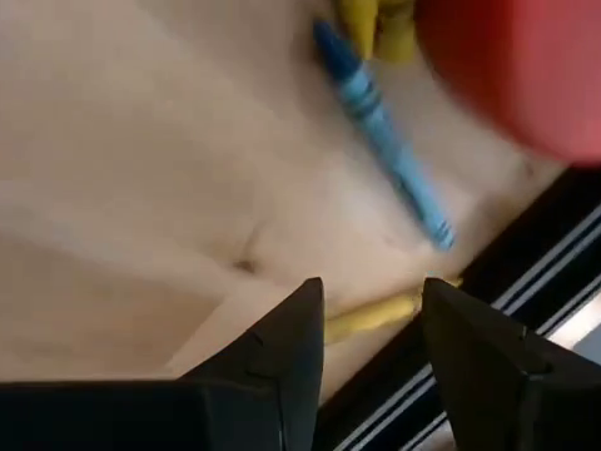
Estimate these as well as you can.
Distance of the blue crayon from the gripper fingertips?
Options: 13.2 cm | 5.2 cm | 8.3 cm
5.2 cm
